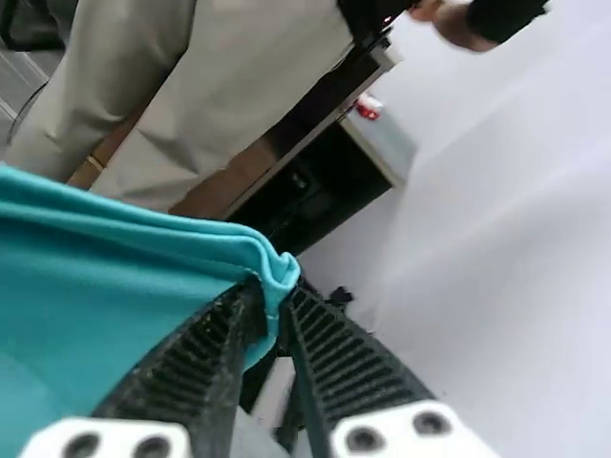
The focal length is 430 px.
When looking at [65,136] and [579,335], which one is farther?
[579,335]

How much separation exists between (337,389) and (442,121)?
1.678m

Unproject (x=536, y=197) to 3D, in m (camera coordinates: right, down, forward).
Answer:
(0.704, -0.075, 1.296)

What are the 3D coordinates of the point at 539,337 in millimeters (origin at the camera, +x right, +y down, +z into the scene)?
(504, 239, 913)

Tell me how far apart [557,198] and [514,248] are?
0.678 feet

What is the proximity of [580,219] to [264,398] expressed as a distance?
0.935m

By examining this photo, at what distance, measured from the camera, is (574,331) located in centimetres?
87.8

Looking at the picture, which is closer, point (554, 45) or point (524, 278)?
point (524, 278)

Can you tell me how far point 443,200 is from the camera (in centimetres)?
146.5

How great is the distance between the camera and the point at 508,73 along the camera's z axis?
1.571 m

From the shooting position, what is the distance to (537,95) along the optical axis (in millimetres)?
1474

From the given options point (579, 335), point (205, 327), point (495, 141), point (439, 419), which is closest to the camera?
point (439, 419)

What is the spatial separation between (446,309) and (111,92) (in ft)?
3.085

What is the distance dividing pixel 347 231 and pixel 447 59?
2.418ft

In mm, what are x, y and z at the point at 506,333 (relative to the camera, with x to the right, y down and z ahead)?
(462, 246, 972)

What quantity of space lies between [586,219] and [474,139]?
0.510 meters

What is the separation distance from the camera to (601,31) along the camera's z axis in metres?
1.444

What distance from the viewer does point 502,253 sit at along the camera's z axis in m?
1.196

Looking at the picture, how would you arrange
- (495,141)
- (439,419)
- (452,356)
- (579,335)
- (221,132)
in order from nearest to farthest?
(439,419)
(221,132)
(579,335)
(452,356)
(495,141)

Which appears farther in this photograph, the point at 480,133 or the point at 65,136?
the point at 480,133

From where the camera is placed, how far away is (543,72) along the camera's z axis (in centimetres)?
150.1

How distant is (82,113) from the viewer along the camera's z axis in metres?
0.666

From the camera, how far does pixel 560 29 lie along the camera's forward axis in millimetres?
1531
